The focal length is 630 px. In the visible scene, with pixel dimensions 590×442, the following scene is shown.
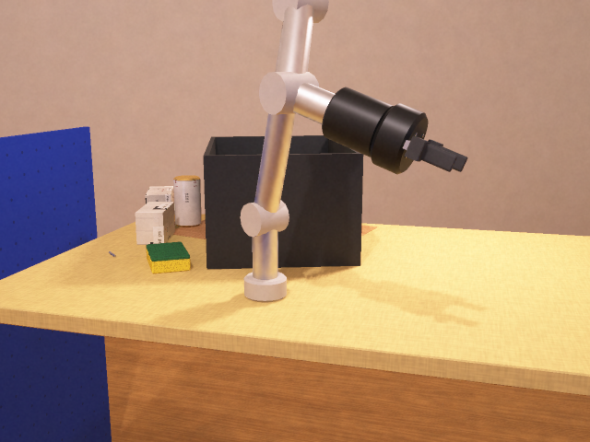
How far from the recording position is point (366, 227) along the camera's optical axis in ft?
5.125

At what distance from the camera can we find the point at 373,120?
762 mm

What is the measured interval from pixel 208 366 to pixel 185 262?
5.109 feet

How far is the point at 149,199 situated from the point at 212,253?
40.6 centimetres

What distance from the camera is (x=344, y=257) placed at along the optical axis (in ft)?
4.066

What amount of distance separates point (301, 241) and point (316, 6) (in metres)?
0.474

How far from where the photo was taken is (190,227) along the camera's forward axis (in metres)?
1.560

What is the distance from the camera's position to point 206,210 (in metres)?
1.194

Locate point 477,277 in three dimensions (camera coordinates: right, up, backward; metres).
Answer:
(0.335, -0.104, -1.177)

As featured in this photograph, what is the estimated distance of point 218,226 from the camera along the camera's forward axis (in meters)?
1.203

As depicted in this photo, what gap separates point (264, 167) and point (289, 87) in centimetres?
21.0

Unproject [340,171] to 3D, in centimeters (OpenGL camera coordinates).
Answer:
(8.6, 9.3, -120.1)

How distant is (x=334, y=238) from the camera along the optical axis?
122.9 cm

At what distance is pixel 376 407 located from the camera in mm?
2345

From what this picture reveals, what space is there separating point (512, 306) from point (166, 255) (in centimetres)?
62.2

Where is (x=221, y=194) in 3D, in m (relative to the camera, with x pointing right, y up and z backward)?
(-0.138, 0.049, -1.190)

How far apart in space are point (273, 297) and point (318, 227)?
0.229m

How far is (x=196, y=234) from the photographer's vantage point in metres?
1.495
